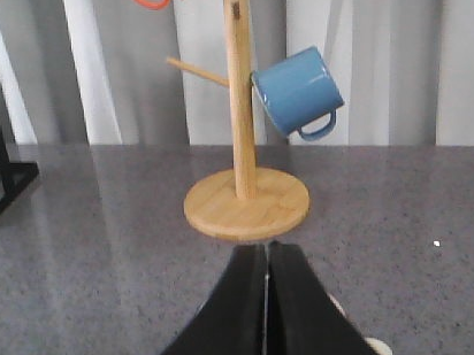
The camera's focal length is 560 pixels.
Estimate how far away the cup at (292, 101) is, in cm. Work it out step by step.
True size: about 6.8 cm
Endpoints: (268, 114), (334, 81)
Size in the image = sqrt((334 - 268)^2 + (114 - 81)^2) = 74 px
Distance from the camera = focal length * true size / size in the image = 560 * 6.8 / 74 = 51.5 cm
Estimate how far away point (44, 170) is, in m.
0.693
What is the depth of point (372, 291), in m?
0.470
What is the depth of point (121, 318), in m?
0.453
